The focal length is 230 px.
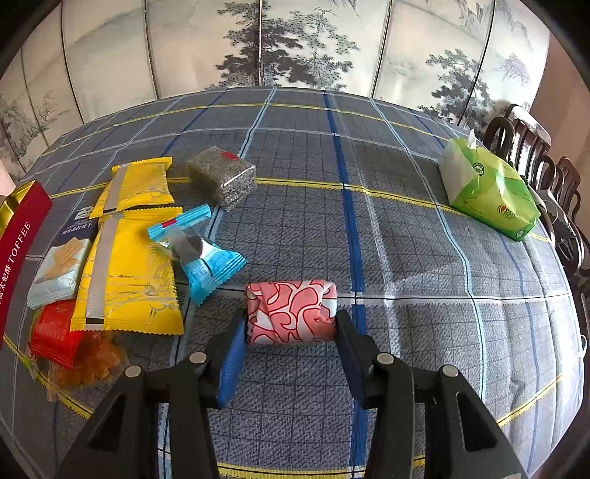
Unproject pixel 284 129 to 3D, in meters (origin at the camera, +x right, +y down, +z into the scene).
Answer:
(-0.008, -0.162, 0.259)

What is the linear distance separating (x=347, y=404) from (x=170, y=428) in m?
0.093

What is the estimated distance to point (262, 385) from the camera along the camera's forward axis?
0.106m

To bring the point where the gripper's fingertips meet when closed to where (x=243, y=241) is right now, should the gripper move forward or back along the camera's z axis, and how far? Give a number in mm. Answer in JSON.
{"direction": "forward", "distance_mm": 28}

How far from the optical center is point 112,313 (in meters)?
0.095

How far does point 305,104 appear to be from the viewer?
0.324 m

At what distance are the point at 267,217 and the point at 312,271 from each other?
5.6 cm

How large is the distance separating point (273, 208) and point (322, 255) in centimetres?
5.5

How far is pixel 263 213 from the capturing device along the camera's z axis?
0.569 ft

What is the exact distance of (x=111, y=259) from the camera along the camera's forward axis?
10.8cm

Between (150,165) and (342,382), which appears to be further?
(150,165)

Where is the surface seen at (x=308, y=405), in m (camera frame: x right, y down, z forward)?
(0.009, 0.079, 0.100)

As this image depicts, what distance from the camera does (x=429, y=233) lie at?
0.565ft

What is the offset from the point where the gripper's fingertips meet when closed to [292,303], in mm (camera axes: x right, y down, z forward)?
(0, -13, -22)

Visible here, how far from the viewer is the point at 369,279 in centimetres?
14.4

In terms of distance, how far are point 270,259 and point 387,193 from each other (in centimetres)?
13.0

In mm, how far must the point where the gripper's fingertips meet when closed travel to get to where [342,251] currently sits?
59

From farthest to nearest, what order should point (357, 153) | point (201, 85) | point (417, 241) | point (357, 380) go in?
point (201, 85), point (357, 153), point (417, 241), point (357, 380)

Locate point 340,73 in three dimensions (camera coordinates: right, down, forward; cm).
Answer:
(20.1, -74.0, 68.7)

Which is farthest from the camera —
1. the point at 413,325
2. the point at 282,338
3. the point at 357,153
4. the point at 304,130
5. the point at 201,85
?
the point at 201,85

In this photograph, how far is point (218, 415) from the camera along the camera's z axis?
0.308ft

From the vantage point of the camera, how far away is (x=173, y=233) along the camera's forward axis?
12.7 centimetres

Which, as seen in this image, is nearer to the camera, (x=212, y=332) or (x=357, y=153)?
(x=212, y=332)

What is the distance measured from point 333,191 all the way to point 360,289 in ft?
0.311

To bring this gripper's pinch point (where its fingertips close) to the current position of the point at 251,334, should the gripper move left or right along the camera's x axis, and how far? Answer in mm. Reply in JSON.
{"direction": "left", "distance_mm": 20}

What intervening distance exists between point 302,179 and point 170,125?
9.80 inches

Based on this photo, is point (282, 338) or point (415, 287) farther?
point (415, 287)
